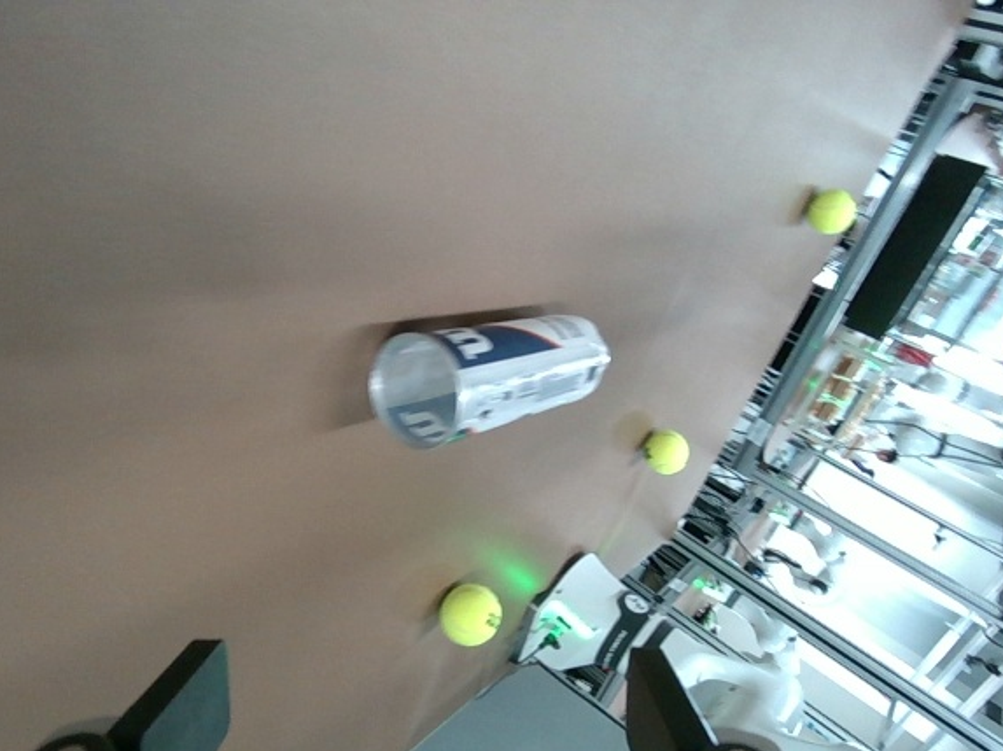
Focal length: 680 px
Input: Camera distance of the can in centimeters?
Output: 43.6
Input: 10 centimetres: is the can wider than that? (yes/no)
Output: No
